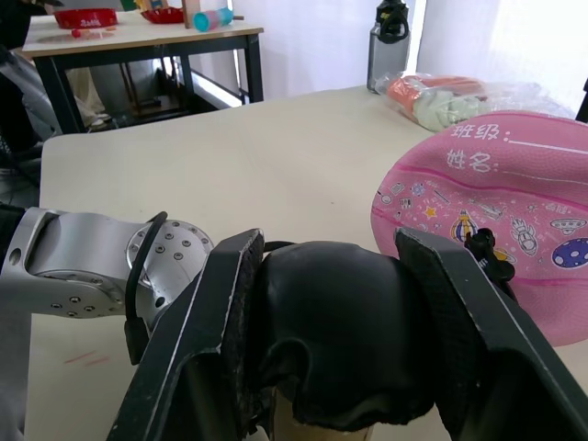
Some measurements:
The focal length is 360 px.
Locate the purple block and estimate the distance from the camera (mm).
This photo doesn't show any purple block.

